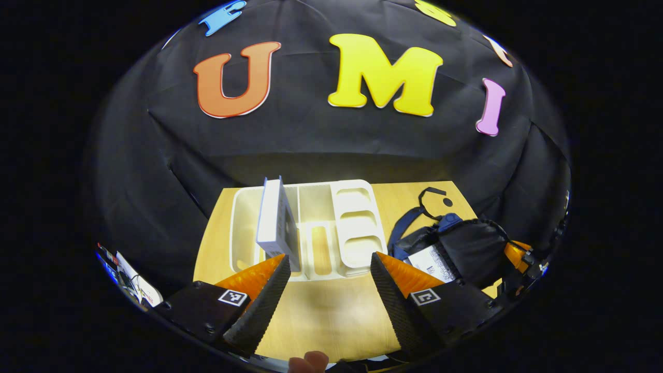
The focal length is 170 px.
### Based on this photo, what's the distance between the spot at x=317, y=79 and the spot at x=308, y=248?
Options: 322 millimetres | 525 millimetres | 856 millimetres
525 millimetres

### Range to the spot at x=308, y=248?
Options: 436 millimetres | 772 millimetres
436 millimetres

### The spot at x=249, y=177 or the spot at x=334, y=135: which one is nearer the camera?
Options: the spot at x=334, y=135 | the spot at x=249, y=177
the spot at x=334, y=135

### Let me check the distance from the spot at x=249, y=177 to the spot at x=388, y=231.
Options: 2569 millimetres | 913 millimetres | 544 millimetres | 1531 millimetres
544 millimetres

